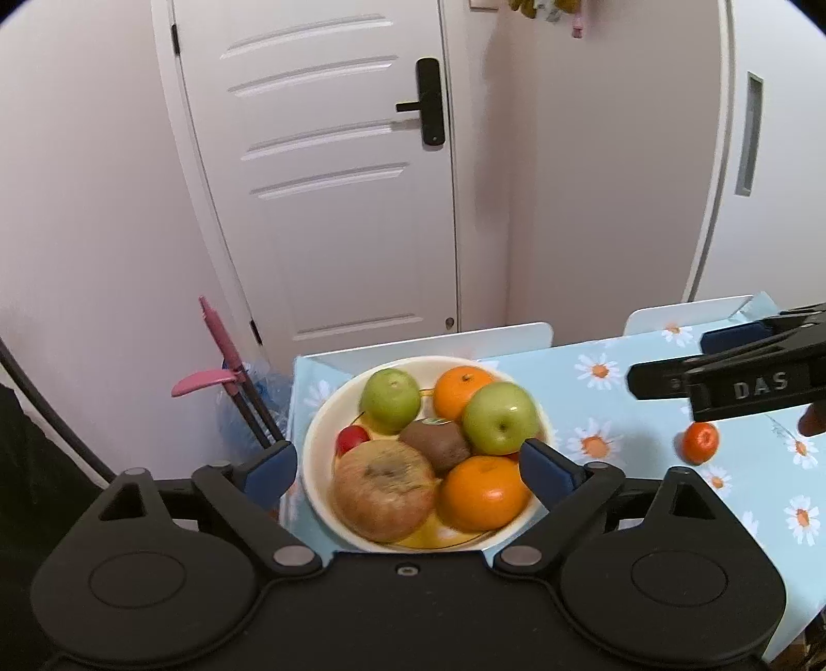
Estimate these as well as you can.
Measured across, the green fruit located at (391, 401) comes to 5 centimeters.
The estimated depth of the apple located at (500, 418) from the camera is 26 centimeters.
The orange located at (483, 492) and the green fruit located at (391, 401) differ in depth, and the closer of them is the orange.
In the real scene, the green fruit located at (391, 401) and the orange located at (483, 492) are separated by 11 centimeters, point to point.
